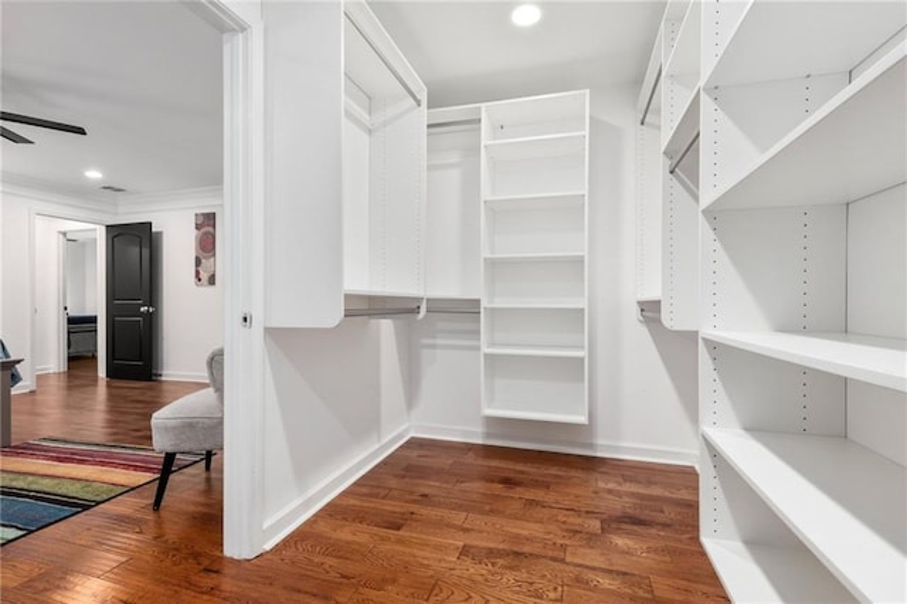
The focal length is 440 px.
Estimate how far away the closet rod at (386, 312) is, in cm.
228.5
